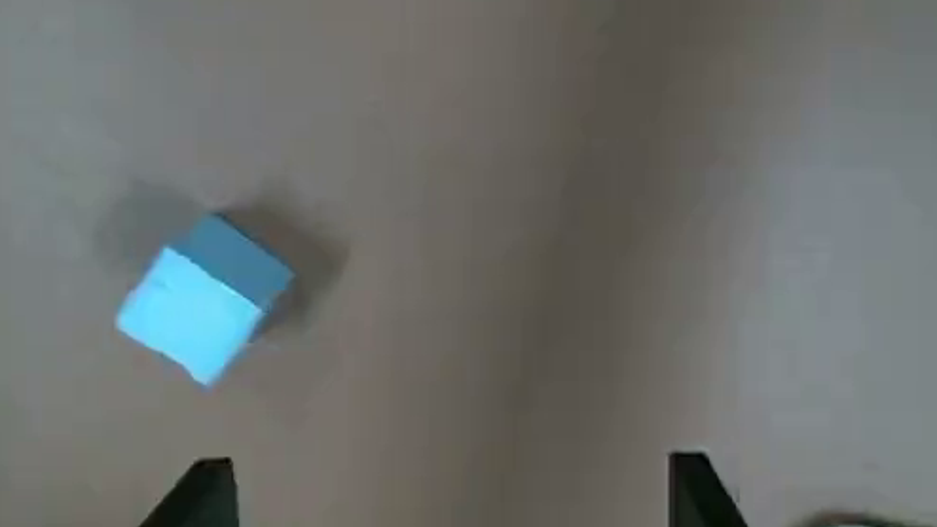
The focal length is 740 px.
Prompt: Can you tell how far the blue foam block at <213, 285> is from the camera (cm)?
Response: Close to 37.4 cm.

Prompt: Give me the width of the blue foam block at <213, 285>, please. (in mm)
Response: Just about 61 mm.

